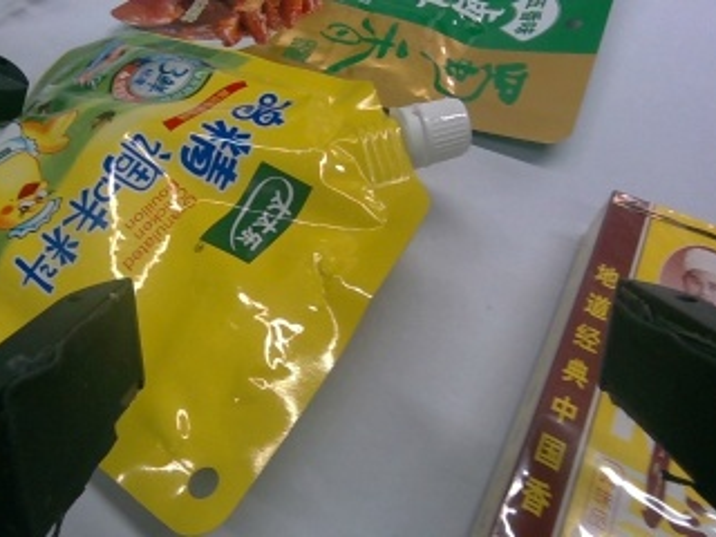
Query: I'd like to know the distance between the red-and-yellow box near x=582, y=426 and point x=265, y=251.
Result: ~9.4 cm
